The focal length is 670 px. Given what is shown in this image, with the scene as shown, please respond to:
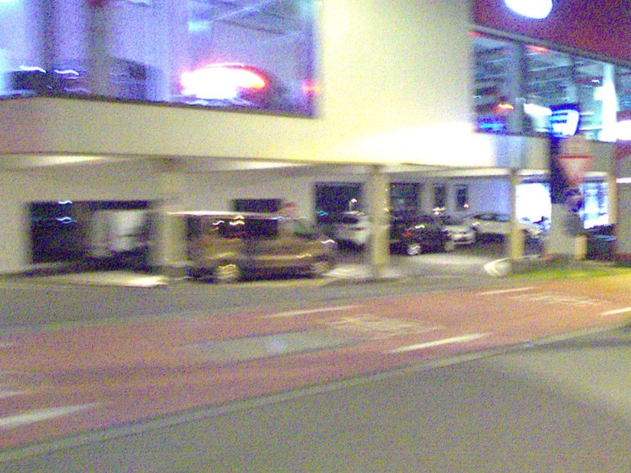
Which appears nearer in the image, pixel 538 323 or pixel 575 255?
pixel 538 323

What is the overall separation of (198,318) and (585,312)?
5.20 m

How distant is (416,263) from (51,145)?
51.4ft

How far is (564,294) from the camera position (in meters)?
11.0

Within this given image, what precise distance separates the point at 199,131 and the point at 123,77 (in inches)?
72.9

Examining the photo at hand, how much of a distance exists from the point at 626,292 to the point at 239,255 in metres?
10.4

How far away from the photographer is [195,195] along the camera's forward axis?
26.9 meters

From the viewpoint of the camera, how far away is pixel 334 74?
53.6 ft

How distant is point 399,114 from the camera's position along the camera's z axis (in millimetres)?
17586

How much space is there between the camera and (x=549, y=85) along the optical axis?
21738 millimetres

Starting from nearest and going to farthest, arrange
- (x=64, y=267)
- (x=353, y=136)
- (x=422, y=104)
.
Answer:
(x=353, y=136) → (x=422, y=104) → (x=64, y=267)

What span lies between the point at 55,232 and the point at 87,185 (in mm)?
4082

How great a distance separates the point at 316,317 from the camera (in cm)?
827

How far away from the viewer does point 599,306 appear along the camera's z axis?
9.61 metres

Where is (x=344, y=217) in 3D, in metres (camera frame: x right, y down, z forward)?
(1.34, -0.84, 30.35)

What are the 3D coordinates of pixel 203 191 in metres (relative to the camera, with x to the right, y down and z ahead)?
(-4.49, -1.76, 27.18)

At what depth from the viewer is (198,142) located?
46.8ft

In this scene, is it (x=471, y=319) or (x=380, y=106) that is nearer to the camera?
(x=471, y=319)

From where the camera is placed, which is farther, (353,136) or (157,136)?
(353,136)

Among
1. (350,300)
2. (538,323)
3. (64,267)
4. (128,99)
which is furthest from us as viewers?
(64,267)

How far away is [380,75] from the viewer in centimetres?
1716

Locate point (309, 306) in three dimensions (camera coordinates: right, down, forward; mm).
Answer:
(-76, 909, 9096)

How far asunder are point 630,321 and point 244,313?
4.97 metres
